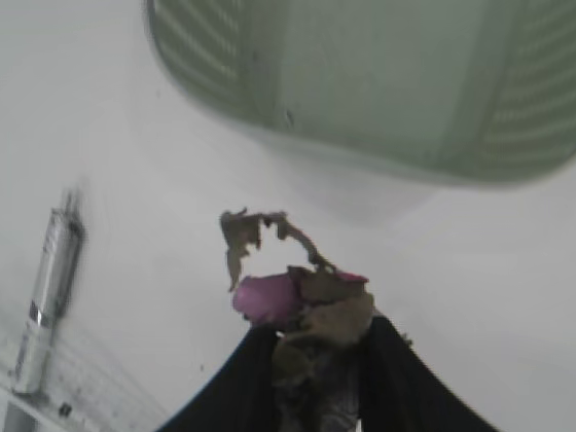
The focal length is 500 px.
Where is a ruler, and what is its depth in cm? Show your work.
Position in the image: (95, 403)
Edges: (41, 423), (84, 350)
Apparent span = √((84 - 41)² + (423 - 350)²) = 85 px
Physical span ≈ 4.2 cm
Depth = focal length × physical span / apparent span = 500 × 4.2 / 85 = 24.7 cm
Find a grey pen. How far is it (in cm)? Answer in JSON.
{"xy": [65, 234], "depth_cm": 24.4}
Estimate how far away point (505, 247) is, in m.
0.249
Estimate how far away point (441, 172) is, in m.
0.243
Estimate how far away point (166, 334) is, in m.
0.252
